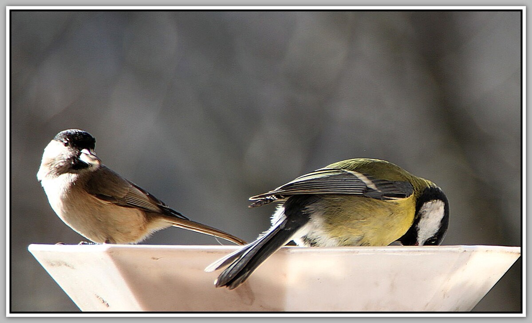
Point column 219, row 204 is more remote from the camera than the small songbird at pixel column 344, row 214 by 214 mm.
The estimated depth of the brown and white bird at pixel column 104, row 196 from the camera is 475 mm.
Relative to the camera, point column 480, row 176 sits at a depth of 630 mm.
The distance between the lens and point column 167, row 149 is 653 mm.
